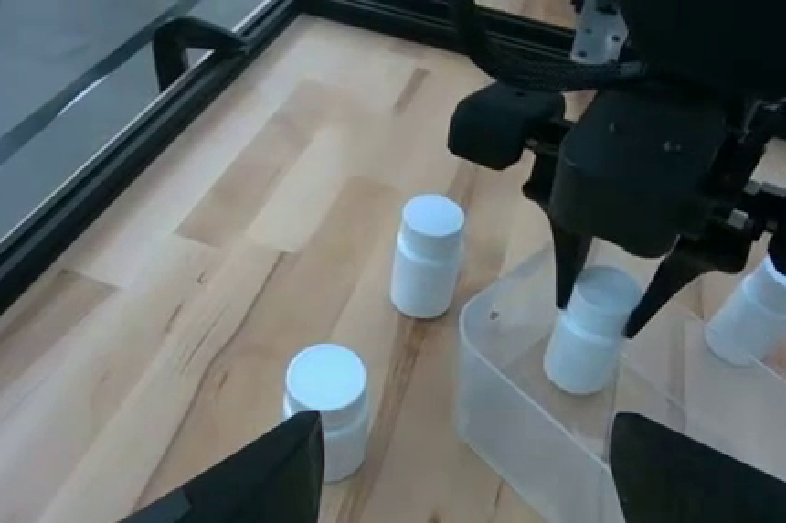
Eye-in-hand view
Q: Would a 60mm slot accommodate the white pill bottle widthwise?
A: Yes
